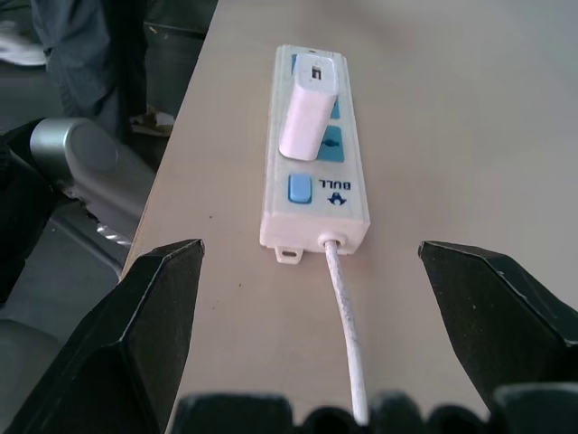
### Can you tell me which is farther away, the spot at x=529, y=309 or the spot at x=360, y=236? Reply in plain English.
It would be the spot at x=360, y=236.

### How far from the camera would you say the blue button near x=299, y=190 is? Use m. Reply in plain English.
0.184 m.

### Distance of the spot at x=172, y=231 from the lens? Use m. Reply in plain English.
The depth is 0.208 m.

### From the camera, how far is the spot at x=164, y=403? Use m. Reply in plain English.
Somewhere near 0.070 m.

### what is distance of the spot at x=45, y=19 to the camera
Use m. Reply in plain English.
Somewhere near 0.797 m.

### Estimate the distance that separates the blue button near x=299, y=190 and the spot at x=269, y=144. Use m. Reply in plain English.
My estimate is 0.042 m.

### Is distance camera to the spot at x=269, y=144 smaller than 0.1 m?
no

